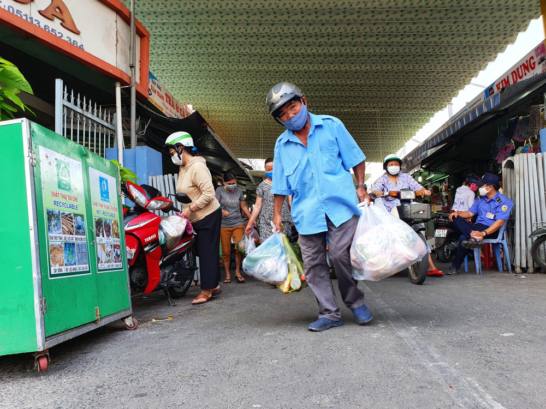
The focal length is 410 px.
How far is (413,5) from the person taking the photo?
6895 millimetres

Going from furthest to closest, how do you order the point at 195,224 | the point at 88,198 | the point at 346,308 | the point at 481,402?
the point at 195,224
the point at 346,308
the point at 88,198
the point at 481,402

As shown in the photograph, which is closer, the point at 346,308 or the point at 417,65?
the point at 346,308

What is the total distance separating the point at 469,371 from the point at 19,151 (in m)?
2.73

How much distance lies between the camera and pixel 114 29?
648 centimetres

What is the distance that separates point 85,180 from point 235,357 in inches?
64.8

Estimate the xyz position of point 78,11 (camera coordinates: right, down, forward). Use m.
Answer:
(-2.72, -2.71, 5.74)

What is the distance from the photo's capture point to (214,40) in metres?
8.12

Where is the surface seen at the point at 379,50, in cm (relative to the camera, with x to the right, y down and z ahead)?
(219, -316, 840)

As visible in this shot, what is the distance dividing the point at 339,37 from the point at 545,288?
18.6 feet

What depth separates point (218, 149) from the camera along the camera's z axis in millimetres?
10031

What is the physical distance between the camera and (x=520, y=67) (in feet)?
25.4

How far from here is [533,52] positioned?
741cm

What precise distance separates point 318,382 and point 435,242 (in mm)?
7202

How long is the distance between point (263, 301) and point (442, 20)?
6.07 m

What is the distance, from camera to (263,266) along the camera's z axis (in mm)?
3473

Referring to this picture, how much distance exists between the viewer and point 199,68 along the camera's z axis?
9.38 m

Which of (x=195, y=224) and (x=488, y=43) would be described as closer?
(x=195, y=224)

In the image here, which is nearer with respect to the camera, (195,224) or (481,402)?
(481,402)

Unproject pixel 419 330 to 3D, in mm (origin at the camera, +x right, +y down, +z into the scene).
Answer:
(1044, 900, 2920)

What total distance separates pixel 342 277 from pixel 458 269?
171 inches

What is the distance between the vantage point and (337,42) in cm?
816

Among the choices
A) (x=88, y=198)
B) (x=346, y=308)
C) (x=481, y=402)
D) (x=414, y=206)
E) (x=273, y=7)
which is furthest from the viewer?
(x=273, y=7)
